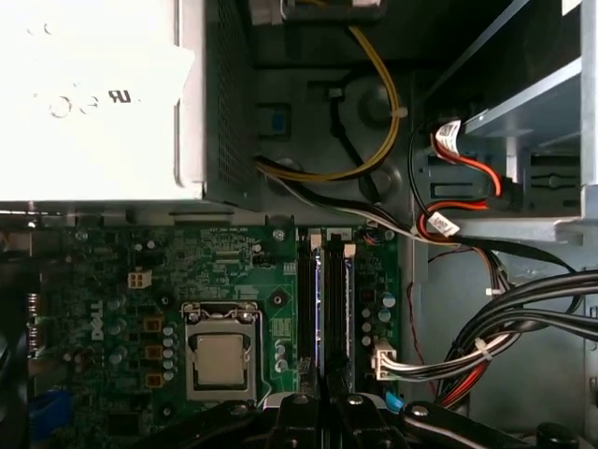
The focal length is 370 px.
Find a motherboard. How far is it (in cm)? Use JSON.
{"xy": [175, 320], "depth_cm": 24.5}
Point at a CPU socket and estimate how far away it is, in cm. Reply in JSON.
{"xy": [220, 329], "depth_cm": 24.2}
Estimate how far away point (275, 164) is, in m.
0.23
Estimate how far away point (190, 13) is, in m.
0.10
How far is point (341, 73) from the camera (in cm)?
25.3
